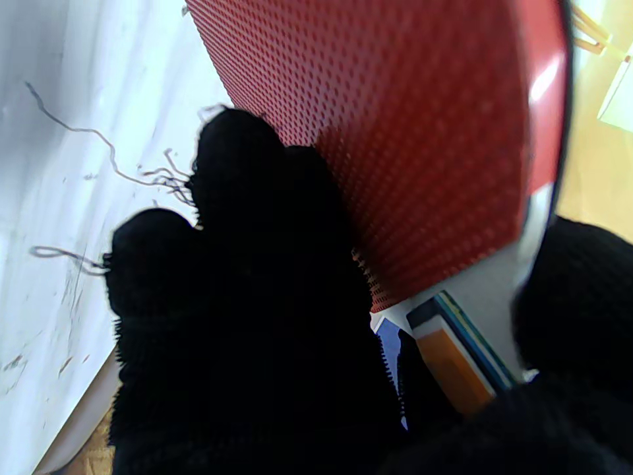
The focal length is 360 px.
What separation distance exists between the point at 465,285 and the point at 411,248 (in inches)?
0.61

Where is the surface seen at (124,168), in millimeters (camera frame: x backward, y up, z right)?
(-276, 50, -137)

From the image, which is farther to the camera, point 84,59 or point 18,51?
point 84,59

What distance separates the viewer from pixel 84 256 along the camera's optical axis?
0.952 ft

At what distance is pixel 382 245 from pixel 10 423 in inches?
14.97

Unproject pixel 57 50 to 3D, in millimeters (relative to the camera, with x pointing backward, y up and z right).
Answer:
(-186, 90, -124)

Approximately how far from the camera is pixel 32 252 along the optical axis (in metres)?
0.243

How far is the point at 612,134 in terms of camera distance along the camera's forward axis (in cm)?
49.4

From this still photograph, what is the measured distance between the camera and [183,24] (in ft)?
0.813

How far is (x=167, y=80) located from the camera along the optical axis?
26.5cm

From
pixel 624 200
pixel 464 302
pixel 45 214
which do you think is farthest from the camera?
pixel 624 200

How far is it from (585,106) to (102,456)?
2.840 feet

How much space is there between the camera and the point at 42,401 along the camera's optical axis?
347 millimetres

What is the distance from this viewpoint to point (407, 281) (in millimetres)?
91

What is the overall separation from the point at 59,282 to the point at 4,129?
132mm

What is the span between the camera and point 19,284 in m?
0.248

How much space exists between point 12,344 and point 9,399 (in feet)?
0.213

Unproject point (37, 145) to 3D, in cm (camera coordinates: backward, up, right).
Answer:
(-20.5, 4.9, -14.6)

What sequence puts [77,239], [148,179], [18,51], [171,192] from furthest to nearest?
1. [171,192]
2. [148,179]
3. [77,239]
4. [18,51]

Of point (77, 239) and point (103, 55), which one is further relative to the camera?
point (77, 239)

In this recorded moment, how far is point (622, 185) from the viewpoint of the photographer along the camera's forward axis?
1.595ft

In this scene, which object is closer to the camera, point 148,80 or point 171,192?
point 148,80

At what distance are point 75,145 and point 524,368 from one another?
254mm
